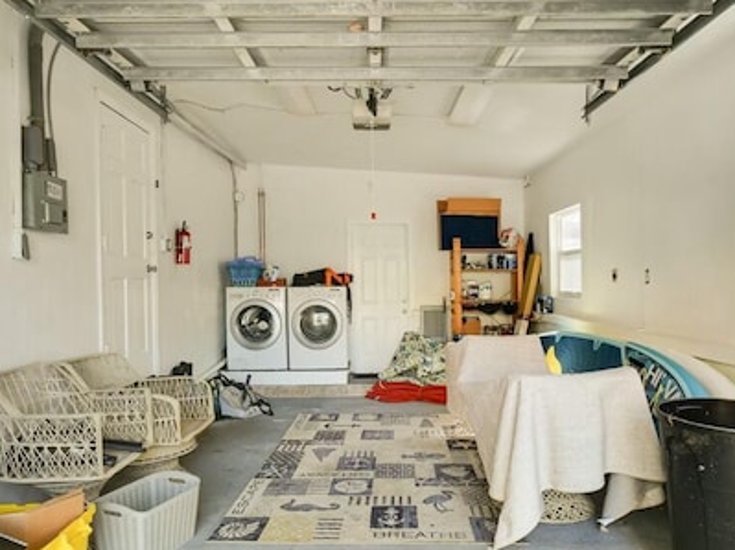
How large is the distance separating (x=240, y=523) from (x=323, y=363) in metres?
3.18

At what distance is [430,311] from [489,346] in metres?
2.90

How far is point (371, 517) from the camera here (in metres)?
2.52

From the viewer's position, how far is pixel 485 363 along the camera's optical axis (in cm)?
350

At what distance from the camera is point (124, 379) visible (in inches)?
123

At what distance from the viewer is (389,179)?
6481 millimetres

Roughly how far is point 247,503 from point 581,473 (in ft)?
5.23

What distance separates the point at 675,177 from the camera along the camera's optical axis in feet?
10.7

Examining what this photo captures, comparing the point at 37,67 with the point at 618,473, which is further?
the point at 37,67

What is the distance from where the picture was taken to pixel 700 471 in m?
1.72

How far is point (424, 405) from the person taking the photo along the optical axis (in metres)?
4.84

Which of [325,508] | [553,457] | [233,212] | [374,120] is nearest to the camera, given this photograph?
[553,457]

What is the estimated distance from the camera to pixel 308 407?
4.81 m

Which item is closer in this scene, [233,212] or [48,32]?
[48,32]

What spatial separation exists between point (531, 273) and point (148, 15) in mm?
4499

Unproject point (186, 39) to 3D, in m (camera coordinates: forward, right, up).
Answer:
(2.77, -0.89, 1.16)

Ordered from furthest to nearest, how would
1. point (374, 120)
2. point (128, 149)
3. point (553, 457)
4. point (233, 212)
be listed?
point (233, 212)
point (374, 120)
point (128, 149)
point (553, 457)

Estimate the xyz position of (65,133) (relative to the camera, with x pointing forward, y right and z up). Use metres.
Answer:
(2.94, -1.60, 0.75)

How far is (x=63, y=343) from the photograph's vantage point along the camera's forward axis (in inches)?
113

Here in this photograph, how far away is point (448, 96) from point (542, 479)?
105 inches

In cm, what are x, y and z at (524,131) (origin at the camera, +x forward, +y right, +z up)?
(462, 130, 118)

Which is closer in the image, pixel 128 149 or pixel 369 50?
pixel 369 50

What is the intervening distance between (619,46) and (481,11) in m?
0.91
